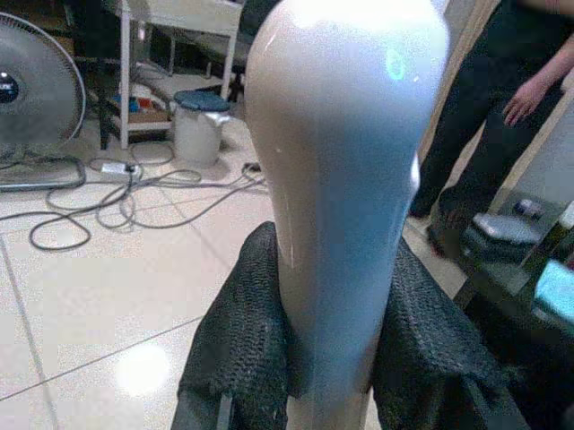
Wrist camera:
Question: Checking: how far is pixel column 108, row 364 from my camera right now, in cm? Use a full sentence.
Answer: Relative to the camera, pixel column 108, row 364 sits at a depth of 78.6 cm.

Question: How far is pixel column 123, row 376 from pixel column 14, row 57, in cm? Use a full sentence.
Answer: From pixel column 123, row 376 to pixel column 14, row 57 it is 96.4 cm.

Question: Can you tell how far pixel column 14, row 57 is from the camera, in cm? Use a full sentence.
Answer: Measured from the camera, pixel column 14, row 57 is 106.0 cm away.

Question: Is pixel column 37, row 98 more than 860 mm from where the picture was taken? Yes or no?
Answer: Yes

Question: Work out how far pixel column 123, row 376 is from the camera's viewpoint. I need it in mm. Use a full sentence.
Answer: The z-distance from the camera to pixel column 123, row 376 is 774 mm.

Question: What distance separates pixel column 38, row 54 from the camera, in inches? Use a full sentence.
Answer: Pixel column 38, row 54 has a depth from the camera of 43.0 in.

